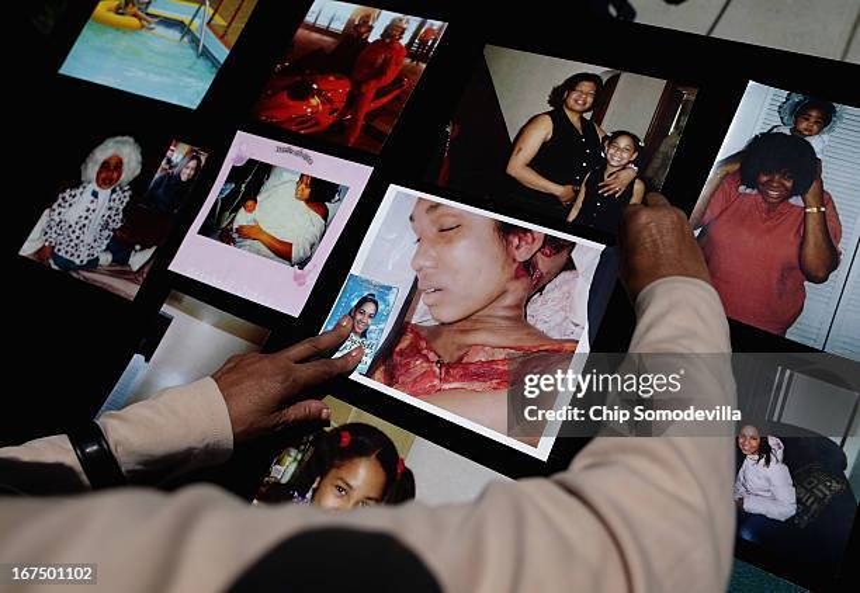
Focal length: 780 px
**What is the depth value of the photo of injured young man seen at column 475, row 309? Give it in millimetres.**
That's 694 mm.

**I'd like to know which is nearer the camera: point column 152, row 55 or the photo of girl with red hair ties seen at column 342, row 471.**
The photo of girl with red hair ties seen at column 342, row 471, by the look of it.

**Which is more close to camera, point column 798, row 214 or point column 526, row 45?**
Point column 798, row 214 is nearer the lens.

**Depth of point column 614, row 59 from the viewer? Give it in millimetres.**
721 mm, roughly.

